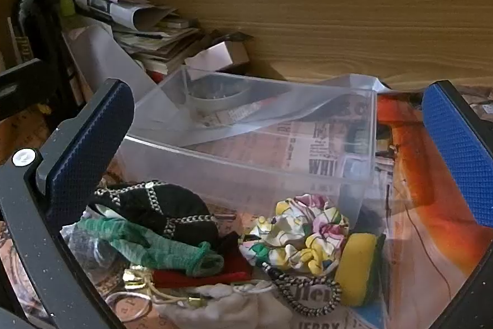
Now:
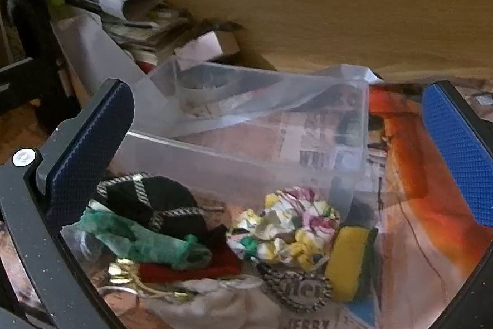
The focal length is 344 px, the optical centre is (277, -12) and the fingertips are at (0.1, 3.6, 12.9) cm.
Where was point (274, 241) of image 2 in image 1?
[285, 247]
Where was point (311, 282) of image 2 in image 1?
[321, 286]
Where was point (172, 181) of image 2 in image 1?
[183, 189]
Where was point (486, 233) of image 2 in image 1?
[487, 235]
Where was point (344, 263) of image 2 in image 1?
[353, 268]
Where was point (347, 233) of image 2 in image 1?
[356, 239]
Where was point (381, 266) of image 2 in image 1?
[389, 272]
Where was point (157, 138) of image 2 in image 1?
[168, 146]
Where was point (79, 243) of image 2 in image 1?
[93, 250]
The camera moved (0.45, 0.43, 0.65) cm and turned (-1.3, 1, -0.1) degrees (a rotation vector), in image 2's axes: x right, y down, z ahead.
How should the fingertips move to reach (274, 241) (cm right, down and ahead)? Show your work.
In image 1: (285, 247)
Lens distortion: too large to triangulate
Depth by eye ≈ 21.2 cm
Right of the camera ≈ -0.3 cm
Down from the camera ≈ 19.4 cm
From the fingertips = (right, down, depth) − fingertips = (-0.3, 19.4, 21.2) − (0.1, 3.6, 12.9) = (-0.4, 15.8, 8.3) cm
Is that point where the fingertips would close? no
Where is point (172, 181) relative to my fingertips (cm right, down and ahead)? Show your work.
In image 1: (183, 189)
Lens distortion: too large to triangulate
Depth by eye ≈ 27.1 cm
Right of the camera ≈ -9.7 cm
Down from the camera ≈ 17.9 cm
From the fingertips = (right, down, depth) − fingertips = (-9.7, 17.9, 27.1) − (0.1, 3.6, 12.9) = (-9.8, 14.3, 14.2) cm
Is that point where the fingertips would close? no
